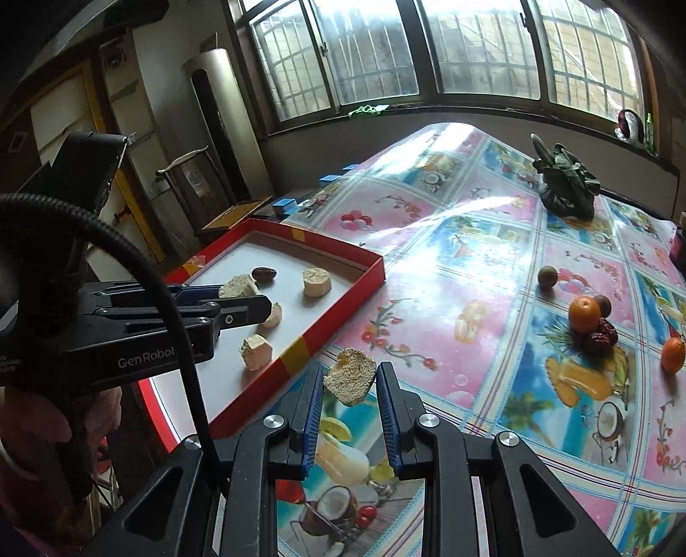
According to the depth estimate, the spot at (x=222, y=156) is 1528 mm from the camera.
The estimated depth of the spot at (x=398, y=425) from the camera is 77 mm.
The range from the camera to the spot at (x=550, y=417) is 132 mm.
